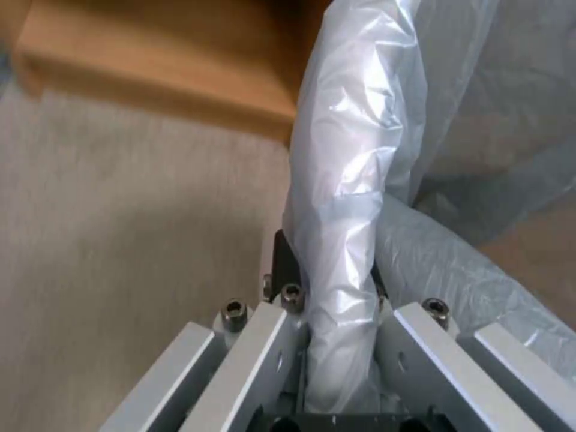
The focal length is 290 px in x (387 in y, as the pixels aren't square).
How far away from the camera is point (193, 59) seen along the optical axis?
44.1cm

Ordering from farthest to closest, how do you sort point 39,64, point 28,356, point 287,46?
point 287,46, point 39,64, point 28,356

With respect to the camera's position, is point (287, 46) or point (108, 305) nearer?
point (108, 305)

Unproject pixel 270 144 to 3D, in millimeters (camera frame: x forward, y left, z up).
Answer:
(521, 29, 90)

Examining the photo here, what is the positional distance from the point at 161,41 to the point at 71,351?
327mm

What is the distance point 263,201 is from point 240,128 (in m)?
0.102

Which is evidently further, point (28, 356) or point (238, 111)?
point (238, 111)

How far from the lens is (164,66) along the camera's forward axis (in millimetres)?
421

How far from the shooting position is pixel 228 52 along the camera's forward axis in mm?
469

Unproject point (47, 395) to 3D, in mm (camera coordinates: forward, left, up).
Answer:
(316, 257, -146)

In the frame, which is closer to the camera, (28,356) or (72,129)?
(28,356)

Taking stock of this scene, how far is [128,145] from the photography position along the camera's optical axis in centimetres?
43.4

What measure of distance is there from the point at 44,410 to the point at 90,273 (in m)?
0.114

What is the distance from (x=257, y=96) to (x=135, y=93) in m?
0.178

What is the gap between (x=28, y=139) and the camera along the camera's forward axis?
0.393m

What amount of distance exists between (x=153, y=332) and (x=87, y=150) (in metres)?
0.213

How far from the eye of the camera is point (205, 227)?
1.420 ft

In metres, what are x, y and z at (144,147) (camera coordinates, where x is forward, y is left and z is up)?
(0.441, 0.213, 0.074)

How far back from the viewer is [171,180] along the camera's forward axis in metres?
0.439

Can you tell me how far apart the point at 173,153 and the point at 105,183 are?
0.316ft

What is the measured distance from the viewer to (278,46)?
508 mm

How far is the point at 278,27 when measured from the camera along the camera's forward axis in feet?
1.716

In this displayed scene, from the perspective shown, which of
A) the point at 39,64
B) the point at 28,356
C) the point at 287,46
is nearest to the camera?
the point at 28,356
